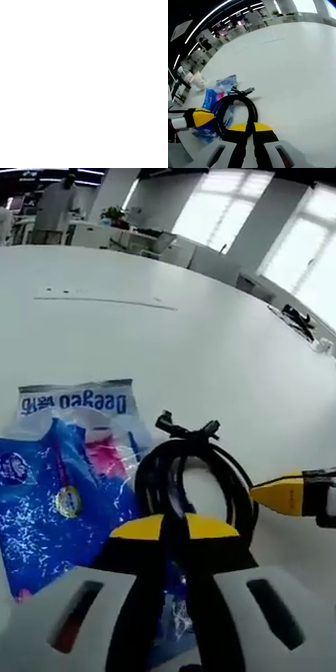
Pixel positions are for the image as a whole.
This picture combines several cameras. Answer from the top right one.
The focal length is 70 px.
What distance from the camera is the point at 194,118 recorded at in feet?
0.321

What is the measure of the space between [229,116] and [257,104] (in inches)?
2.87

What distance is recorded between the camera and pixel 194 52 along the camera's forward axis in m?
3.308

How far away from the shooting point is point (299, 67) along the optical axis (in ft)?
0.550

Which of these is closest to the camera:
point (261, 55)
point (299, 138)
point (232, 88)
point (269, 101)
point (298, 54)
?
point (299, 138)

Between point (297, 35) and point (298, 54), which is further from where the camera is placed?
point (297, 35)

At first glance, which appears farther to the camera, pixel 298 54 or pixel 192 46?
pixel 192 46

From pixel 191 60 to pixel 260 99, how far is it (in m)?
5.202

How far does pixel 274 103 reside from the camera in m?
0.141

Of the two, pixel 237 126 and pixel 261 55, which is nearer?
pixel 237 126

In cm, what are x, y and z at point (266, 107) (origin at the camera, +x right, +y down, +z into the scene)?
(3.0, 4.6, 14.3)

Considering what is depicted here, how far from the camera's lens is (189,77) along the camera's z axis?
11.08 inches

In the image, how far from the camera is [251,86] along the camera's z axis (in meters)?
0.195

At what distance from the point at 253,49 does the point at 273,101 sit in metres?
0.291

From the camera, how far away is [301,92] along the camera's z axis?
0.421ft

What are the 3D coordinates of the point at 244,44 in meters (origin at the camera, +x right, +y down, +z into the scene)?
(-0.052, -0.278, 0.476)

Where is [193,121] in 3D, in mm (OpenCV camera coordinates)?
(-108, 68, 94)

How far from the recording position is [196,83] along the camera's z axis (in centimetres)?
27.6

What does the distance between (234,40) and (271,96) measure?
2.886 feet

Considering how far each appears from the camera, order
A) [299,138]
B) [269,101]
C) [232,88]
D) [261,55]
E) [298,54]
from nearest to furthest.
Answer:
[299,138] < [269,101] < [232,88] < [298,54] < [261,55]

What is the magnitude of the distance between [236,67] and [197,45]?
5.047 meters

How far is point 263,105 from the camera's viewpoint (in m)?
0.149

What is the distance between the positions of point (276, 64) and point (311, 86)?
0.121 m
